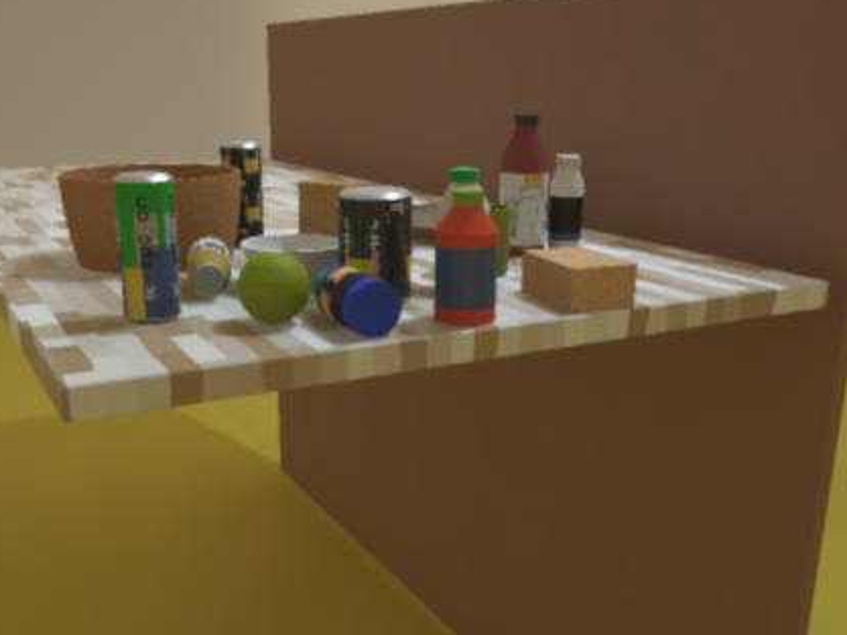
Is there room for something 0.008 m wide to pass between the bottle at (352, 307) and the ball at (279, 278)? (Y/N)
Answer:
N.
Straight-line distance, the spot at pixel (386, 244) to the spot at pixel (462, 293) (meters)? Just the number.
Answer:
0.107
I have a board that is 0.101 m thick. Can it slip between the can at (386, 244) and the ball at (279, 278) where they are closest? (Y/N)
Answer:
N.
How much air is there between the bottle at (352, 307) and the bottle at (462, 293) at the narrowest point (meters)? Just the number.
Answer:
0.051
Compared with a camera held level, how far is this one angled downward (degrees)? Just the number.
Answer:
14
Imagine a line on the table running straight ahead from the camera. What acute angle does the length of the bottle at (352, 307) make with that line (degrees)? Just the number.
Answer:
29
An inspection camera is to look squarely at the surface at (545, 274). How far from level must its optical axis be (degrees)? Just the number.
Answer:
0
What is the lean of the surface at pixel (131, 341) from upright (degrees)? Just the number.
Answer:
90
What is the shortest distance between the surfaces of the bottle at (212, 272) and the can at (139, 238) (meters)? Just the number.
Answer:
0.041
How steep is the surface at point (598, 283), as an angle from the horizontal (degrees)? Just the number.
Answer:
90
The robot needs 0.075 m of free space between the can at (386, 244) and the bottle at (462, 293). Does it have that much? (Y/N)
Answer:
N.
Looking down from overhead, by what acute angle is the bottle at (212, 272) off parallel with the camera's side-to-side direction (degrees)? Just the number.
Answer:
78
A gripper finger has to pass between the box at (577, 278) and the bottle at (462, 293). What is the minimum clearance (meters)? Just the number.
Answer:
0.076
